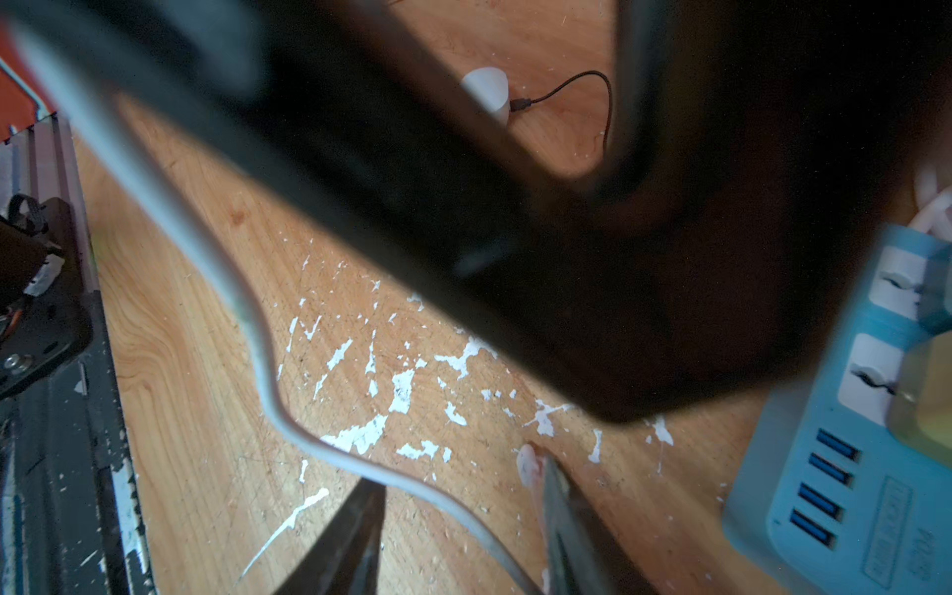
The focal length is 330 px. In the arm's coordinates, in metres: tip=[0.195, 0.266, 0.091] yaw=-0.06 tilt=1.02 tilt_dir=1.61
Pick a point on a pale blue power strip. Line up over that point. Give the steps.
Pale blue power strip: pixel (838, 511)
Where the gripper would land: (492, 491)
Offset right in the picture ≈ 0.124 m
Offset up in the picture ≈ -0.006 m
Picture right, in the arm's axes = (cos(yaw), sin(yaw)) = (cos(-0.06), sin(-0.06)) = (0.998, -0.060)
Picture up, in the arm's axes = (-sin(yaw), cos(yaw)) = (0.060, 0.998)
Move = offset right × picture right + offset up × picture up = 0.124 × (0.998, -0.060) + (-0.006) × (0.060, 0.998) = (0.123, -0.013) m
New position = tip + move = (0.195, 0.266) + (0.123, -0.013) = (0.318, 0.253) m
Length of the move = √(0.123² + (-0.013)²) = 0.124 m
Lined up before the move (within 0.02 m)? 0.124 ≥ 0.02, so no
